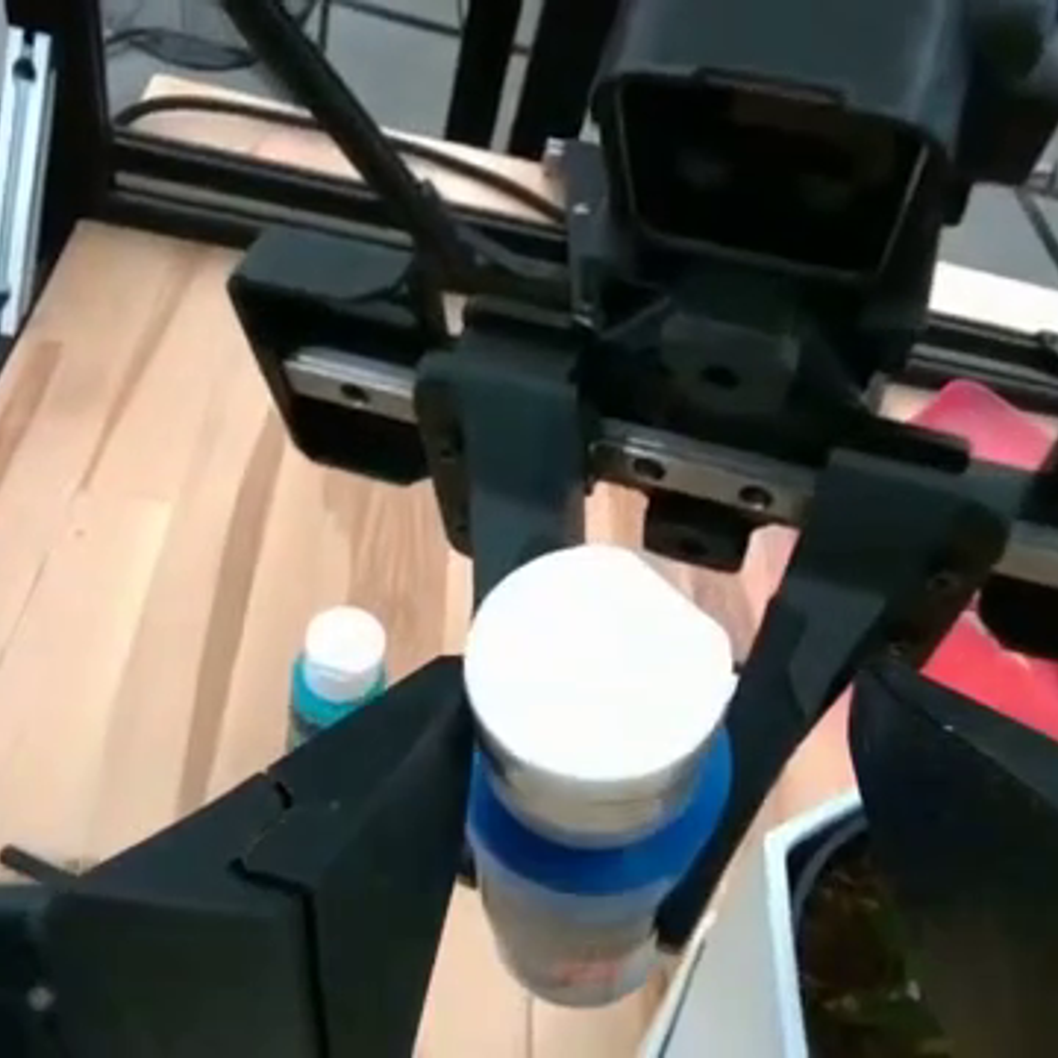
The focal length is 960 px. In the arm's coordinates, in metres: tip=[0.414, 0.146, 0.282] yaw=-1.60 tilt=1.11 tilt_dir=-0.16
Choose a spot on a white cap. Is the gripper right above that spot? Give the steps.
White cap: pixel (345, 645)
Going straight down, the gripper lands at: (667, 694)
Offset right in the picture ≈ -0.042 m
Offset up in the picture ≈ 0.133 m
Picture right, in the arm's axes = (cos(yaw), sin(yaw)) = (cos(-1.60), sin(-1.60)) = (-0.029, -1.000)
Picture up, in the arm's axes = (-sin(yaw), cos(yaw)) = (1.000, -0.029)
Move = offset right · picture right + offset up · picture up = -0.042 · (-0.029, -1.000) + 0.133 · (1.000, -0.029) = (0.134, 0.038) m
Goal = tip + move = (0.414, 0.146) + (0.134, 0.038) = (0.548, 0.184) m
Distance to move = √(0.134² + 0.038²) = 0.139 m
Lined up (within 0.02 m)? 0.139 ≥ 0.02, so no
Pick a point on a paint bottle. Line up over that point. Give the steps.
Paint bottle: pixel (598, 656)
Going straight down, the gripper lands at: (667, 694)
Offset right in the picture ≈ -0.012 m
Offset up in the picture ≈ -0.003 m
Picture right, in the arm's axes = (cos(yaw), sin(yaw)) = (cos(-1.60), sin(-1.60)) = (-0.029, -1.000)
Picture up, in the arm's axes = (-sin(yaw), cos(yaw)) = (1.000, -0.029)
Move = offset right · picture right + offset up · picture up = -0.012 · (-0.029, -1.000) + (-0.003) · (1.000, -0.029) = (-0.003, 0.012) m
Goal = tip + move = (0.414, 0.146) + (-0.003, 0.012) = (0.411, 0.158) m
Distance to move = √((-0.003)² + 0.012²) = 0.012 m
Lined up before moving (within 0.02 m)? 0.012 < 0.02, so yes
